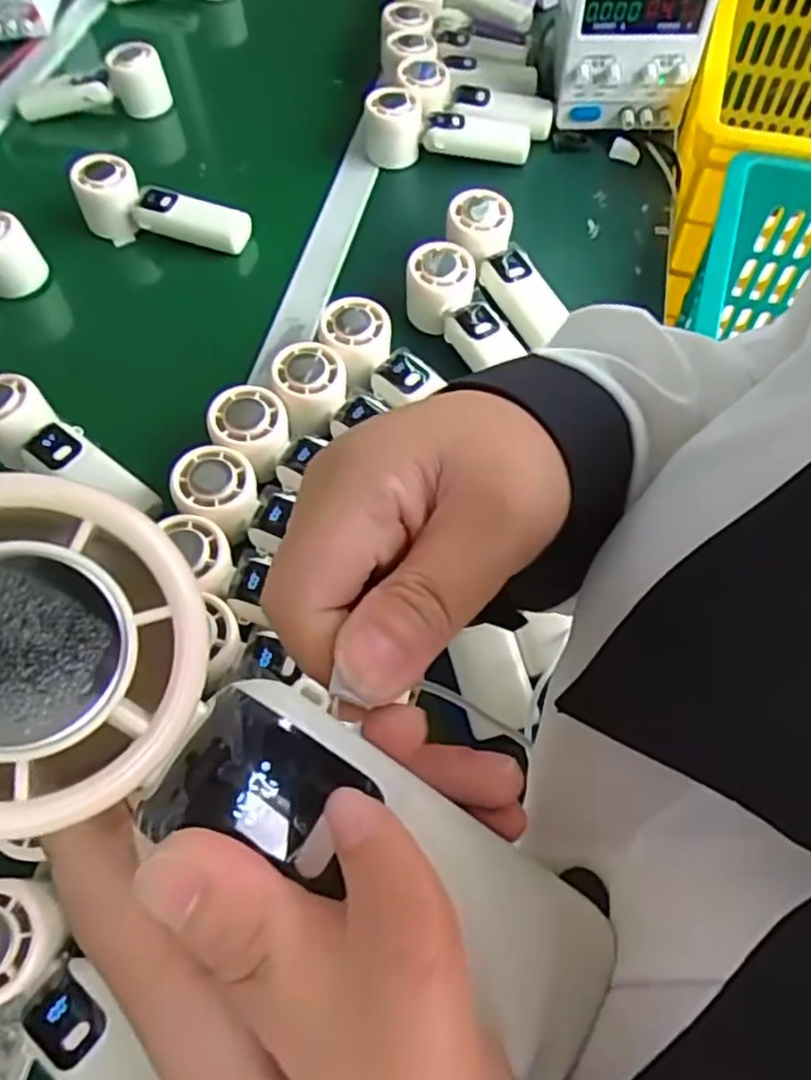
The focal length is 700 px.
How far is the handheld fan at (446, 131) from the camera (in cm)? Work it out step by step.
Opposite edges: (362, 132), (530, 132)
Real span: about 17.1 cm
Apparent span = 530 - 362 = 168 px
Depth = focal length * real span / apparent span = 700 * 17.1 / 168 = 71.3 cm
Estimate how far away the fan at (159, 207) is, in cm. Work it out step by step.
Opposite edges: (69, 173), (244, 250)
Real span: about 18.2 cm
Apparent span = sqrt((244 - 69)^2 + (250 - 173)^2) = 191 px
Depth = focal length * real span / apparent span = 700 * 18.2 / 191 = 66.7 cm
